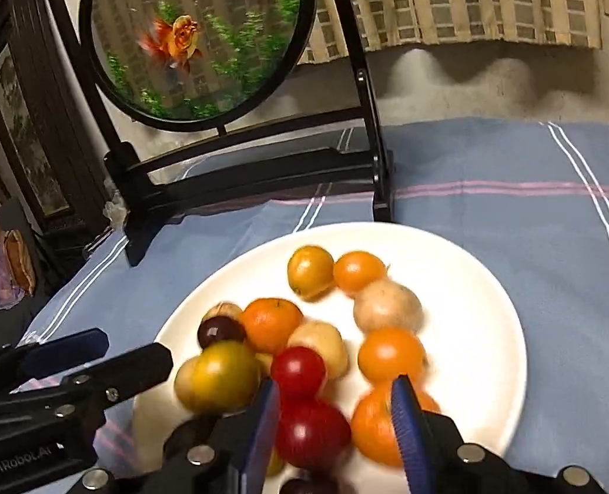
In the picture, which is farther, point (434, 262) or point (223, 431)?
point (434, 262)

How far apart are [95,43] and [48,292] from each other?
1.732m

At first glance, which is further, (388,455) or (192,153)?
(192,153)

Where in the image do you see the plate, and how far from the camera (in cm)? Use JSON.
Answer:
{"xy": [482, 335], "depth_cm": 19.3}

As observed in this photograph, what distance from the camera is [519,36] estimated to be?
0.577 metres

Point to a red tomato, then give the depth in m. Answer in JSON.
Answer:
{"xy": [312, 434], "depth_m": 0.152}

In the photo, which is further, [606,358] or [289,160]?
[289,160]

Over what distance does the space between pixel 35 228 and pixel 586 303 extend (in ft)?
7.220

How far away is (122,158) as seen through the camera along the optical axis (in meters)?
0.452

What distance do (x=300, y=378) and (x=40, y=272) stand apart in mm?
1991

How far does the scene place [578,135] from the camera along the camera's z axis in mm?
352

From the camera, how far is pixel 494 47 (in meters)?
0.735

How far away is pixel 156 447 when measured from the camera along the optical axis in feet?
0.621

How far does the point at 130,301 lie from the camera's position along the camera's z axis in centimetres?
38.0

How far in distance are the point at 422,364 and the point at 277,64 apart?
31.1 centimetres

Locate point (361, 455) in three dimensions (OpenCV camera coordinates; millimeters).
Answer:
(30, 112, 170)

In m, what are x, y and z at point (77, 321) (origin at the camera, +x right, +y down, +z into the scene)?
(-0.289, 0.082, 0.384)

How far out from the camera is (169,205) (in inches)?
19.14

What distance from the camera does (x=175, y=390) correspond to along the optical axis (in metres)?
0.218
